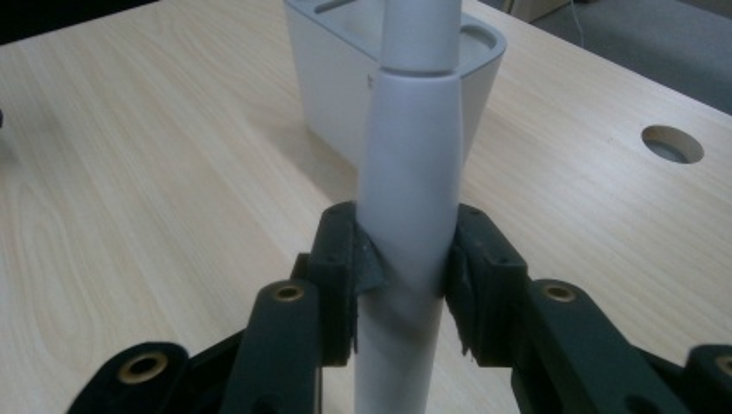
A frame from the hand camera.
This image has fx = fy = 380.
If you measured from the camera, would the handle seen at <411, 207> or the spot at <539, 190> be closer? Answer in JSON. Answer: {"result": "handle seen at <411, 207>"}
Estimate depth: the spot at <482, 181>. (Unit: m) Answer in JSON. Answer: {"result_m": 0.300}
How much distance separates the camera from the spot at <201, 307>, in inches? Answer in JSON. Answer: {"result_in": 9.3}
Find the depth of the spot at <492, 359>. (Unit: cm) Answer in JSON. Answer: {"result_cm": 7.7}
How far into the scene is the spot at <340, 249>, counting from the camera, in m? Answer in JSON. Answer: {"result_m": 0.077}
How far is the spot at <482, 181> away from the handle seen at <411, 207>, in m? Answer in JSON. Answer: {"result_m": 0.234}
